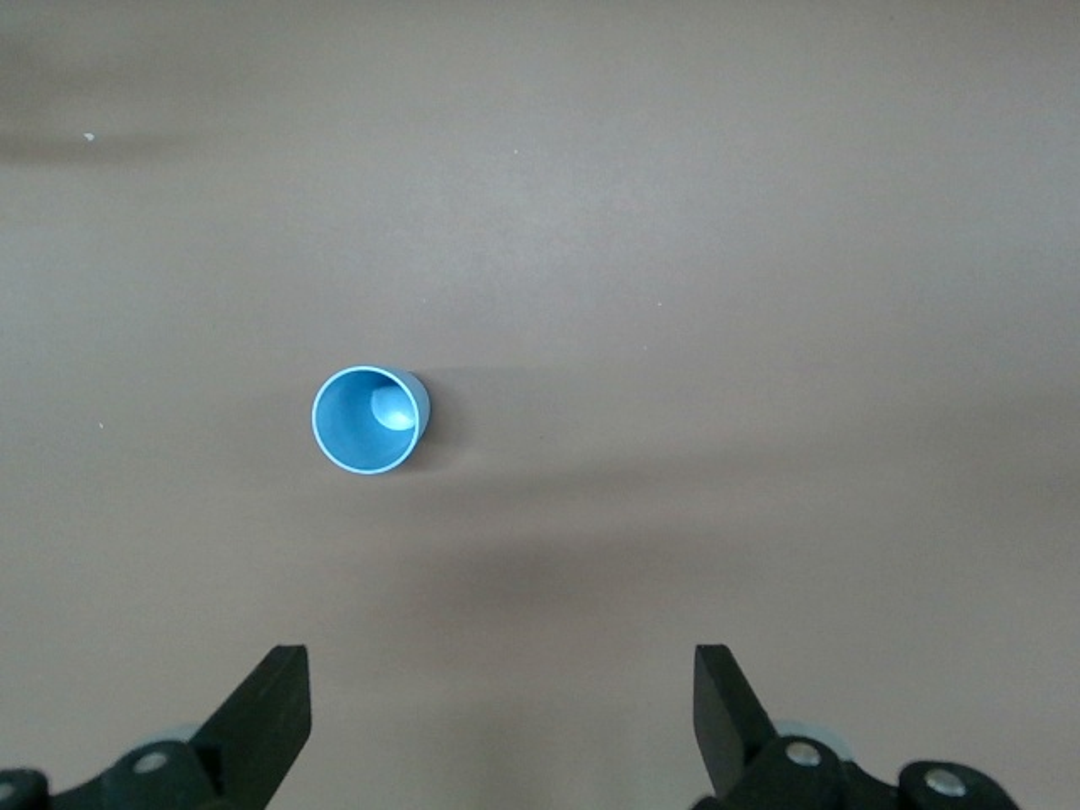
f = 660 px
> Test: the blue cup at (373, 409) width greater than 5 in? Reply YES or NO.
NO
